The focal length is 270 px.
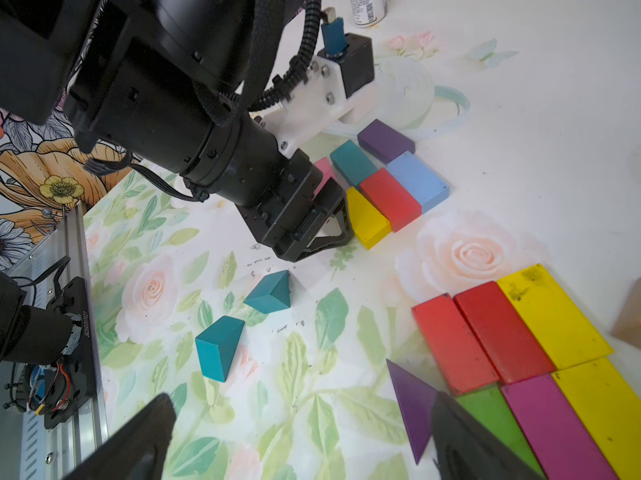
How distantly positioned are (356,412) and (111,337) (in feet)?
1.06

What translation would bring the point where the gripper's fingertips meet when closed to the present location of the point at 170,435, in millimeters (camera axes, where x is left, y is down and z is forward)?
(45, 9, -6)

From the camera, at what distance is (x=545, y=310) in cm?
18.5

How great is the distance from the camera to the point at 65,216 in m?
0.51

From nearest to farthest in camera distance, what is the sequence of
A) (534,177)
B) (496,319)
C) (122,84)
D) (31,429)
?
(122,84), (496,319), (534,177), (31,429)

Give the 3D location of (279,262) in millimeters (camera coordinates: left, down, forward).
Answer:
(46, 24, 291)

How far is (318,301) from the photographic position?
0.26 metres

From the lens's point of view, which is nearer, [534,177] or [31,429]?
[534,177]

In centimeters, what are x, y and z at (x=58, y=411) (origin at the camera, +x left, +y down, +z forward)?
(31.1, 19.0, 28.8)

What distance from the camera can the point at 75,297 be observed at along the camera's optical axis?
374mm

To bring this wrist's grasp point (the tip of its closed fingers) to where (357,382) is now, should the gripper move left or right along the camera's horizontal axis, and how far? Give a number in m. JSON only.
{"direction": "right", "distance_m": 0.036}

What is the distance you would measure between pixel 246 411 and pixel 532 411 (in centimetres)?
20.7

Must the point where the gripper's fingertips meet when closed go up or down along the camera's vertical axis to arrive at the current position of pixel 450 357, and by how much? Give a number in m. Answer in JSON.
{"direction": "down", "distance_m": 0.022}

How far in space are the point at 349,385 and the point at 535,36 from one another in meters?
0.39

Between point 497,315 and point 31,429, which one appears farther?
point 31,429

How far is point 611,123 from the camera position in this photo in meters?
0.24

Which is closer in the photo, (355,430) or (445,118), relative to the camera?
(355,430)

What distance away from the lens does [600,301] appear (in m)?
0.19

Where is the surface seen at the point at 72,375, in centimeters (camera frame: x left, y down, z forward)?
(30.8, 15.6, 30.5)

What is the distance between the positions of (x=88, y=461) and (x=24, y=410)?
1.484ft

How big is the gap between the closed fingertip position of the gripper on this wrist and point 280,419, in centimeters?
15.5

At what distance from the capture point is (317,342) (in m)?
0.24

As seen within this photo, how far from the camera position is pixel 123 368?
0.973 feet

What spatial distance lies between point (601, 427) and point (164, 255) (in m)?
0.43

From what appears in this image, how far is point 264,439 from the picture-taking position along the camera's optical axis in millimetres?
216

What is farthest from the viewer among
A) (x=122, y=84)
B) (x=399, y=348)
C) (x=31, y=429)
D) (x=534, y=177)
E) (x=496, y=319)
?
(x=31, y=429)

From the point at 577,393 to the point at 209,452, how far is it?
0.881 ft
